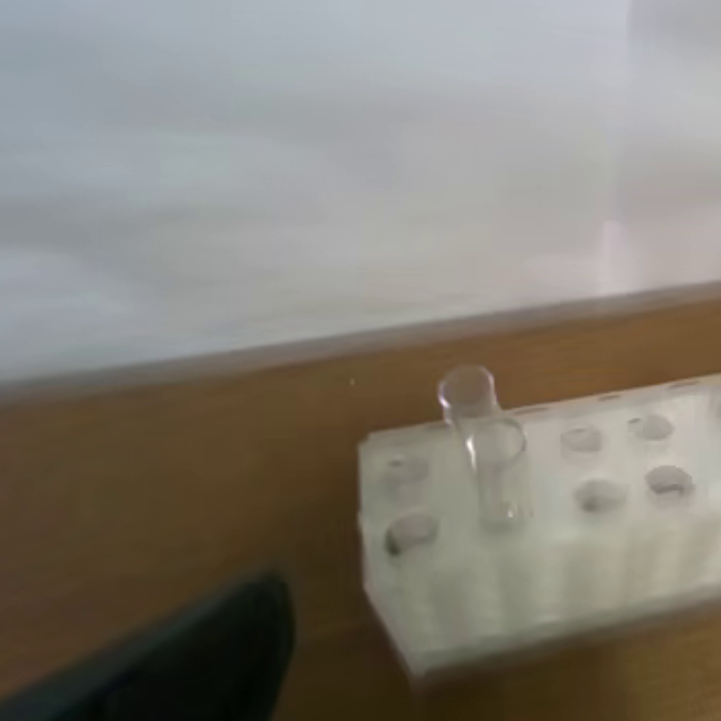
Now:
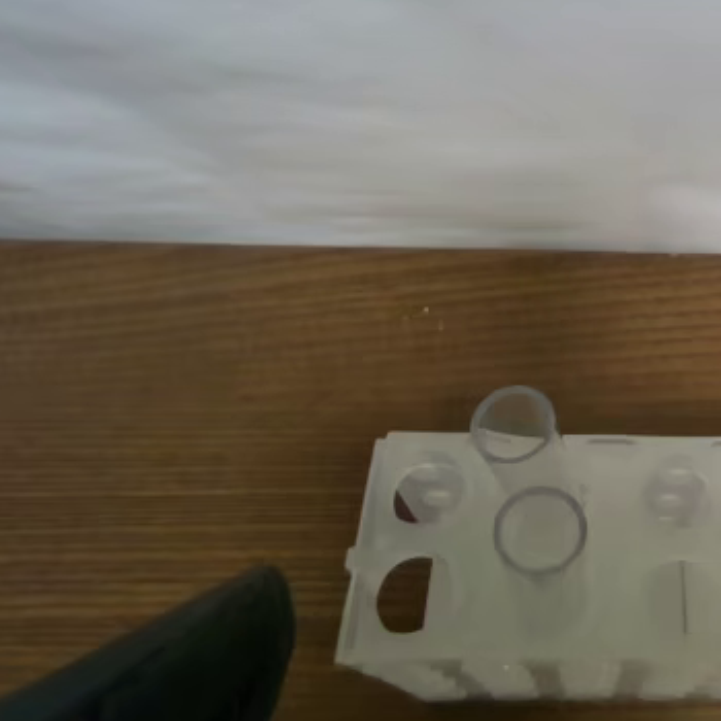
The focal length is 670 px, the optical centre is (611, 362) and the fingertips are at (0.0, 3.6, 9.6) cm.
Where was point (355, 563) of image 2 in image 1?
[364, 522]
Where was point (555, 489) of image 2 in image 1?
[498, 419]
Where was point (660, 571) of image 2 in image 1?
[579, 489]
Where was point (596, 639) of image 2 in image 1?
[544, 538]
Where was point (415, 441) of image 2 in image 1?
[388, 439]
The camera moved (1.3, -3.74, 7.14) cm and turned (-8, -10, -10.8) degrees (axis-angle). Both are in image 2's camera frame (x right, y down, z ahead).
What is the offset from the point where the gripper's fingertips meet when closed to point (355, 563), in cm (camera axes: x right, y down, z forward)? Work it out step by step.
In image 1: (364, 522)
Lens distortion: small
Corrected for the turn = (364, 522) rotated by (8, 10, 10.8) degrees = (478, 386)
Shift in y = 386 − 563 = -177 px
Pixels from centre = 386 − 362 = 24 px
Depth = (focal length × move down − pixels from centre × move ahead) / shift = (670 × (-3.74) − 24 × 7.14) / (-177) = (-2505.8 − 171.36) / (-177) = -2677.16 / (-177) = 15.1 cm
Right of the camera = (x − centre x) × depth / focal length = (355 − 611) × 15.1 / 670 = -5.8 cm
Down from the camera = (y − centre y) × depth / focal length = (563 − 362) × 15.1 / 670 = 4.5 cm
Offset = (right, down, depth) − fingertips = (-5.8, 4.5, 15.1) − (0.0, 3.6, 9.6) = (-5.8, 0.9, 5.5) cm
Would the fingertips close on that exact spot? no
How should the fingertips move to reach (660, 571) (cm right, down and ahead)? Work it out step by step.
In image 1: (579, 489)
Lens distortion: small
Corrected for the turn = (579, 489) rotated by (8, 10, 10.8) degrees = (681, 397)
Shift in y = 397 − 571 = -174 px
Pixels from centre = 397 − 362 = 35 px
Depth = (focal length × move down − pixels from centre × move ahead) / shift = (670 × (-3.74) − 35 × 7.14) / (-174) = (-2505.8 − 249.9) / (-174) = -2755.7 / (-174) = 15.8 cm
Right of the camera = (x − centre x) × depth / focal length = (660 − 611) × 15.8 / 670 = 1.2 cm
Down from the camera = (y − centre y) × depth / focal length = (571 − 362) × 15.8 / 670 = 4.9 cm
Offset = (right, down, depth) − fingertips = (1.2, 4.9, 15.8) − (0.0, 3.6, 9.6) = (1.2, 1.3, 6.2) cm
Would the fingertips close on that exact spot? no
